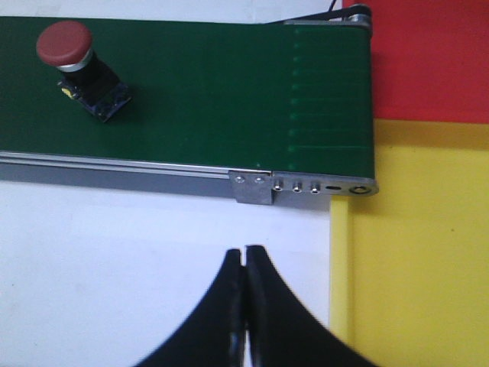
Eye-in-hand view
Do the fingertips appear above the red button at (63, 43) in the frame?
No.

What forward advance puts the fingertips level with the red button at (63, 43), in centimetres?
17.1 cm.

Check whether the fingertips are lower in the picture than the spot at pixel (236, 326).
No.

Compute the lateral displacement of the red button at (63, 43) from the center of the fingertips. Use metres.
0.124 m left.

